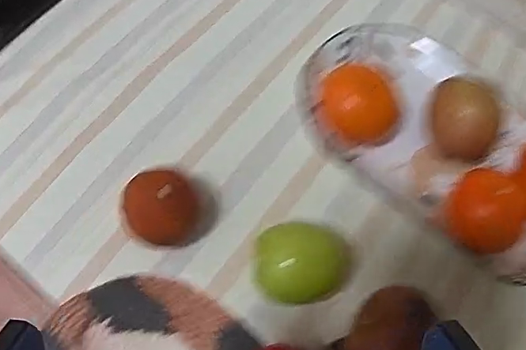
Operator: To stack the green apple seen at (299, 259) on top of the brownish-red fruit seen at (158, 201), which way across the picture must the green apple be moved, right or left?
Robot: left
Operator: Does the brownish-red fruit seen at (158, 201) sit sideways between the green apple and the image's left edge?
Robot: yes
